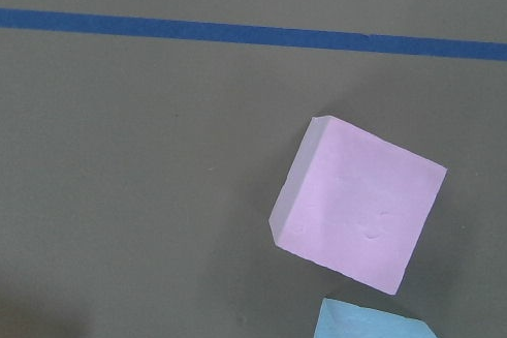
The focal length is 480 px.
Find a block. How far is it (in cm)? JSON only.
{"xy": [357, 195], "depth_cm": 21.5}
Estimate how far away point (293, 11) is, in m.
0.268
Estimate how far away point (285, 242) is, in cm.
21.2
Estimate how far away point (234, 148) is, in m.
0.267
